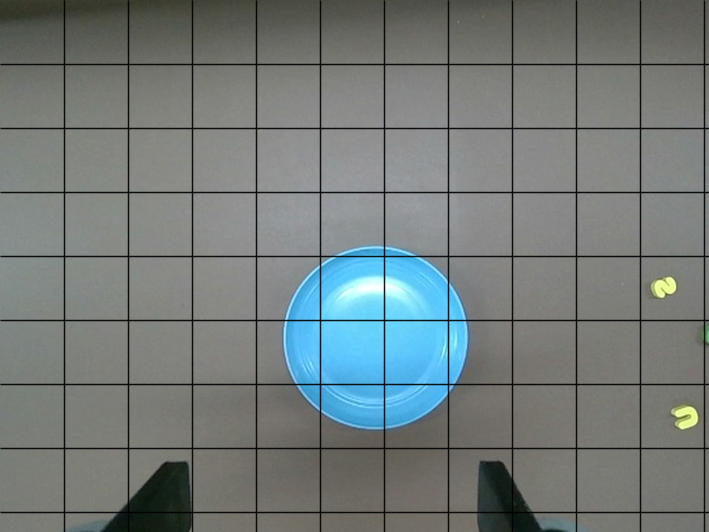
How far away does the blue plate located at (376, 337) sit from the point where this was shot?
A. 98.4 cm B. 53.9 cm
B. 53.9 cm
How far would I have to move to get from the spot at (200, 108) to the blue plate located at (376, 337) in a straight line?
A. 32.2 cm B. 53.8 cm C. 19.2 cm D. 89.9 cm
A. 32.2 cm
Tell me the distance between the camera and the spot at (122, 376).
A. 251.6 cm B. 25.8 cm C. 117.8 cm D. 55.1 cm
D. 55.1 cm
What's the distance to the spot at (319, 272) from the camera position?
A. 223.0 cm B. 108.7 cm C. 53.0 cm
C. 53.0 cm
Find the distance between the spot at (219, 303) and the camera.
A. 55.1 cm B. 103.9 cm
A. 55.1 cm
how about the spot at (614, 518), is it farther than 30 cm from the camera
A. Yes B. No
A. Yes
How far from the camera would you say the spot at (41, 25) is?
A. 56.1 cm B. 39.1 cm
A. 56.1 cm
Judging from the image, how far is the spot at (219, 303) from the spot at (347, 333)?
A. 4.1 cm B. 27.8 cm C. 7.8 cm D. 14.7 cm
D. 14.7 cm
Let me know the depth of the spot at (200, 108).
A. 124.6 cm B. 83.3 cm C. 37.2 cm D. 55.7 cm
D. 55.7 cm
